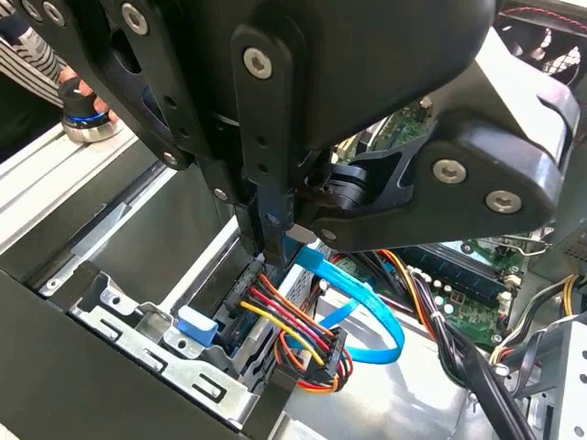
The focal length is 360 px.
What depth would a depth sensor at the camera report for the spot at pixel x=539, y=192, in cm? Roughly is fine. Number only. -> 7
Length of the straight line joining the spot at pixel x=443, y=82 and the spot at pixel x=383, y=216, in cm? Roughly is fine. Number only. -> 4
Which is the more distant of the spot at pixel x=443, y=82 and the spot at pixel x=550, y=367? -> spot at pixel x=550, y=367
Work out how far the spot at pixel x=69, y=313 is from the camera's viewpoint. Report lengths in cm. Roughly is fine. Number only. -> 14
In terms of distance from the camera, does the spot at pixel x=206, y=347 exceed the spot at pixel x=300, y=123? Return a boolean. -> True
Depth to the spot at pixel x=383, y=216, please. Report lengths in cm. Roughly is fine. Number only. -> 10
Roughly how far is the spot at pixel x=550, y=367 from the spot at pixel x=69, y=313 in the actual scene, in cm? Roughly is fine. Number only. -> 25
